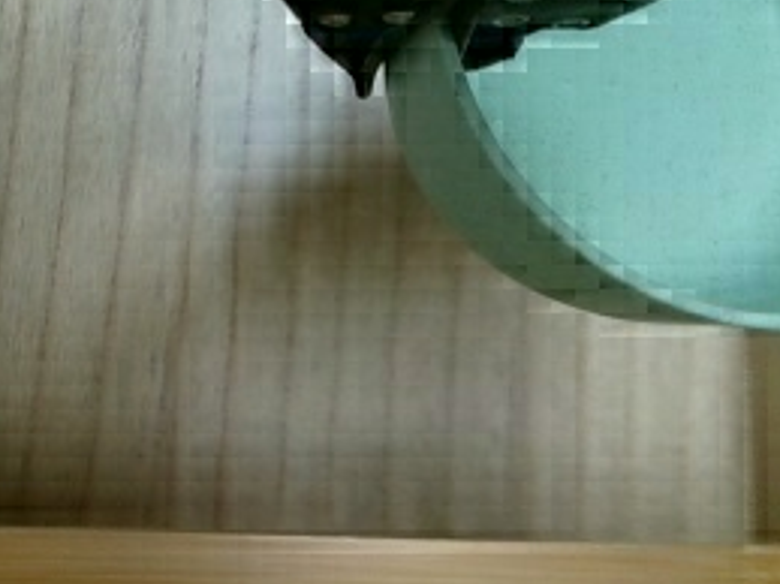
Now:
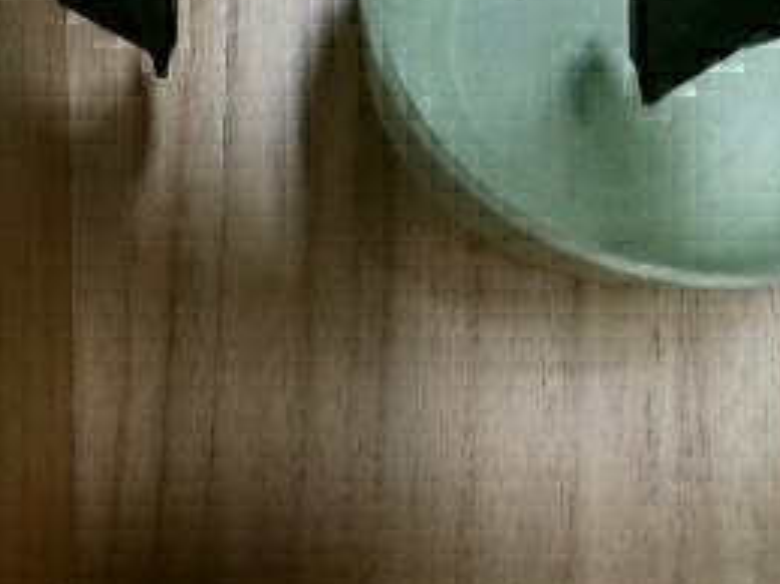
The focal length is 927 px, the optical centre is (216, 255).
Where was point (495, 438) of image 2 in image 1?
[45, 418]
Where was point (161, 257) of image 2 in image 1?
out of view
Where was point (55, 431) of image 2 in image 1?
out of view
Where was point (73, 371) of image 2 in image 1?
out of view
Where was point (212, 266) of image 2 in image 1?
out of view
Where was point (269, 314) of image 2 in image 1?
out of view
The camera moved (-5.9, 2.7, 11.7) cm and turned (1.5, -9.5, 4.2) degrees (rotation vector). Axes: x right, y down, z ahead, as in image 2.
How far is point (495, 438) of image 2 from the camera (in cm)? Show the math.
Match in image 1: (45, 418)
Lens distortion: small
Without the rotation = (45, 418) rotated by (-1.5, 9.5, -4.2) degrees = (213, 447)
Disparity in x = 213 - 495 = -282 px
Pixels from centre = 213 - 216 = -3 px
Depth = (focal length · move right - pixels from centre · move ahead) / disparity = (927 · (-5.9) - (-3) · 11.7) / (-282) = (-5469.3 - (-35.1)) / (-282) = -5434.2 / (-282) = 19.3 cm
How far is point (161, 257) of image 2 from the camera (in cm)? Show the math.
Match in image 1: out of view, so can't triangulate
Estimated depth ≈ 20.6 cm
